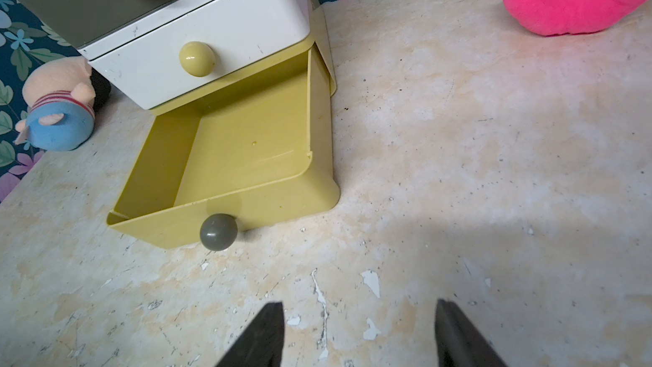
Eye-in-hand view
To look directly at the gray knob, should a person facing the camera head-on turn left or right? Right
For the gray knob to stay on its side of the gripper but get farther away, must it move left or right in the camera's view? Left
